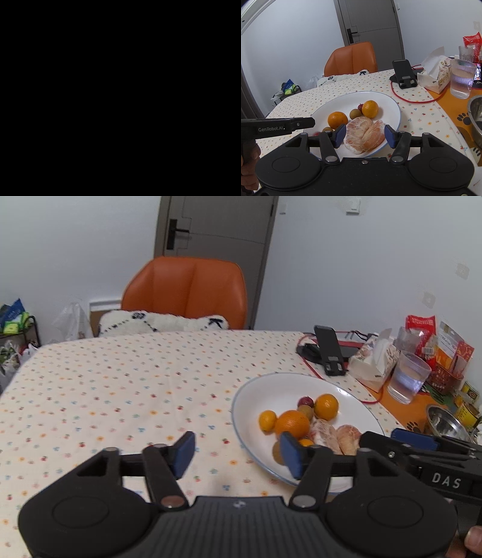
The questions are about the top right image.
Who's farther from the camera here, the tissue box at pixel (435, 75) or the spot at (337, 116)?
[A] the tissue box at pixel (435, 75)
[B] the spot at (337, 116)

[A] the tissue box at pixel (435, 75)

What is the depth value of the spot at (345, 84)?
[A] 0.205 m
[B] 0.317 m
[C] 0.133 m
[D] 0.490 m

[D] 0.490 m

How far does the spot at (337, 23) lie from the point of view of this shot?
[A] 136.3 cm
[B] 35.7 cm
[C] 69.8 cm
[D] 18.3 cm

[A] 136.3 cm

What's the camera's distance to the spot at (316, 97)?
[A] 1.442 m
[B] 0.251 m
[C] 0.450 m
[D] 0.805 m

[C] 0.450 m

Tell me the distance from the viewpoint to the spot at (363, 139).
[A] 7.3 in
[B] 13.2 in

[A] 7.3 in

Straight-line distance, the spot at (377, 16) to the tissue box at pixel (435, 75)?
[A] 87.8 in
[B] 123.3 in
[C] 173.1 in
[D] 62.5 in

[D] 62.5 in

